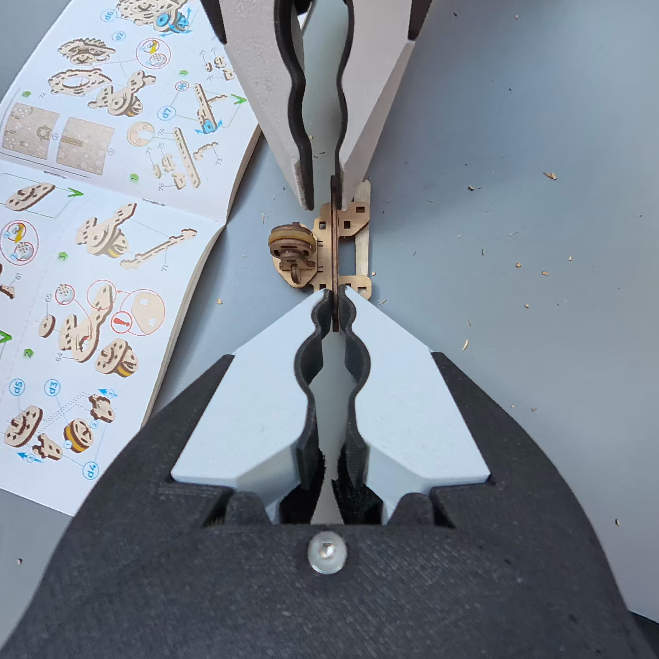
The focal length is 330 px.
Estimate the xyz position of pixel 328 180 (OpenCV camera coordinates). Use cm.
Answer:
(0.0, -8.0, 17.5)

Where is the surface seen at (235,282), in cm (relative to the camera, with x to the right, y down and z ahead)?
(-4.8, -2.5, 17.0)

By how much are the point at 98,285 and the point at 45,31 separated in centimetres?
17.3

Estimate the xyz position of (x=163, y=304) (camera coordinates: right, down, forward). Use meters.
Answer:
(-0.078, -0.012, 0.158)

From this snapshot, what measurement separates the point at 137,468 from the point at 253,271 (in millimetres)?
117

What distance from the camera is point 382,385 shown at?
0.279 ft

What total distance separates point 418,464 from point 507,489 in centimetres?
1.6

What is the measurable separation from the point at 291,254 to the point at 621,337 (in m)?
0.160

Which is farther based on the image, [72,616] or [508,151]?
[508,151]

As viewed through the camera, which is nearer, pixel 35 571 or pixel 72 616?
pixel 72 616

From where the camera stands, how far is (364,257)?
165mm

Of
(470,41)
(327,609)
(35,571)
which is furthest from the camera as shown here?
(470,41)

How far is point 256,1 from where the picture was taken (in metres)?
0.107

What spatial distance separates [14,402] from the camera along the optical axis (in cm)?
16.1

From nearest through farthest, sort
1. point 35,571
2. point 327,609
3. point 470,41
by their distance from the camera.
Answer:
point 327,609
point 35,571
point 470,41

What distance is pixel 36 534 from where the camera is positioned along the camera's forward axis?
156mm

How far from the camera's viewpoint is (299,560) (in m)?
0.050

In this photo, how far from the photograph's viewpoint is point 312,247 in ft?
0.471

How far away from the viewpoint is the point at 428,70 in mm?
182

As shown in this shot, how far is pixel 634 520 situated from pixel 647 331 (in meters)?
0.085

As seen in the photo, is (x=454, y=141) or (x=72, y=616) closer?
(x=72, y=616)

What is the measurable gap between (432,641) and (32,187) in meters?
0.245

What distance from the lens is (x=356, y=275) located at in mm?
160
